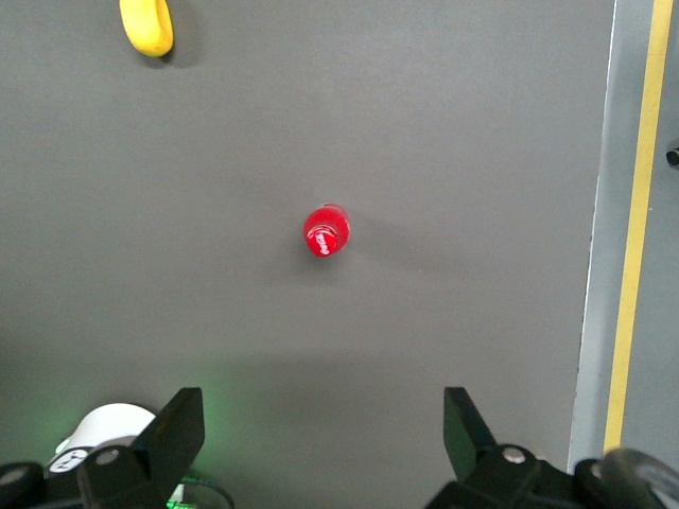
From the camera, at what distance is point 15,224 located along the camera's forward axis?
542 millimetres

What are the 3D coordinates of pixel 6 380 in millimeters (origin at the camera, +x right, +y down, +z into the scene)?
(-485, 180, 582)

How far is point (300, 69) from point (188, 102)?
15.0 centimetres

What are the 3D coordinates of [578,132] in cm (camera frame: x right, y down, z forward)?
(31.1, -16.4, 53.8)

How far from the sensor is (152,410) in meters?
0.597

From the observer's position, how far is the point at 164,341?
0.578 meters

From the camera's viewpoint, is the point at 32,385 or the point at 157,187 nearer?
the point at 157,187

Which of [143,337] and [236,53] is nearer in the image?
[236,53]

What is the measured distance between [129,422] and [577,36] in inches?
31.42

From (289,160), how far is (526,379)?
18.36 inches

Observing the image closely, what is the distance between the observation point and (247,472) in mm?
620

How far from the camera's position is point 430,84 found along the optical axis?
52.4 cm

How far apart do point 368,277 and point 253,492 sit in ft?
1.258

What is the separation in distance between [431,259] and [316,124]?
238 millimetres

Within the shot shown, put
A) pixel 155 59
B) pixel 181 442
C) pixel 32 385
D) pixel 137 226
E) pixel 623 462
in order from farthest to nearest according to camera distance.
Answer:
pixel 32 385
pixel 137 226
pixel 155 59
pixel 623 462
pixel 181 442

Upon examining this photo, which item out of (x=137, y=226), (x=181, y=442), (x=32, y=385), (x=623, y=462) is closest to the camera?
(x=181, y=442)

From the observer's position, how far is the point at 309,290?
0.570m

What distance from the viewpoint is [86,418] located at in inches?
23.38

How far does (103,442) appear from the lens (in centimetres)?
53.6

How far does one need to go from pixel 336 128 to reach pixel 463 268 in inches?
10.11

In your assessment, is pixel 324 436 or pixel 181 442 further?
pixel 324 436

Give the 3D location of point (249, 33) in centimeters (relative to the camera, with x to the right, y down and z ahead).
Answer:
(-11.8, -27.8, 50.7)

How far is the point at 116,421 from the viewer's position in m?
0.576
